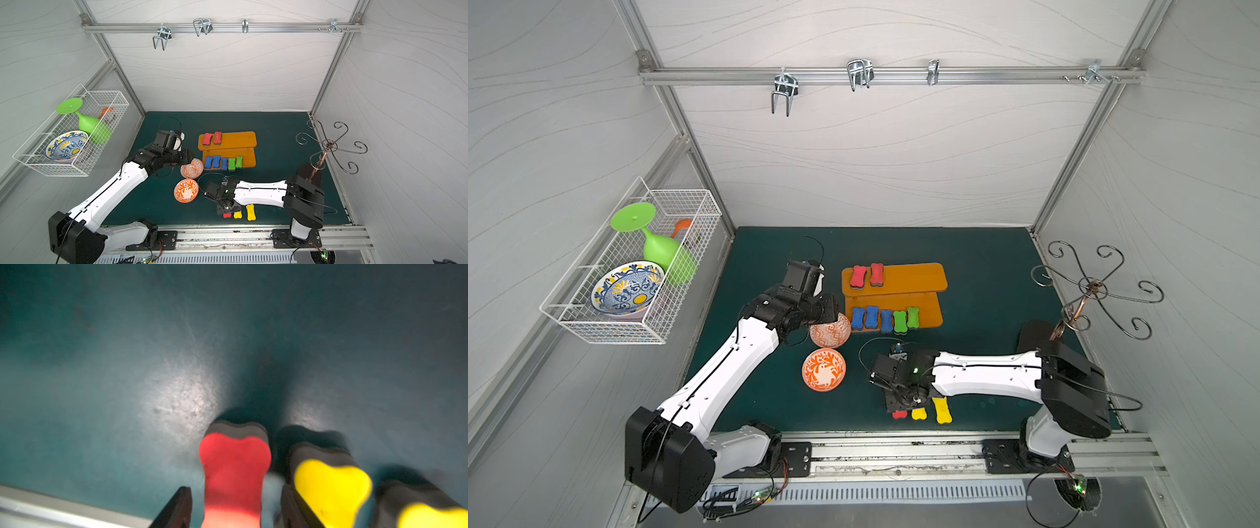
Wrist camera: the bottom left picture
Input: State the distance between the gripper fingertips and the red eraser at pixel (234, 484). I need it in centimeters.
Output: 0.8 cm
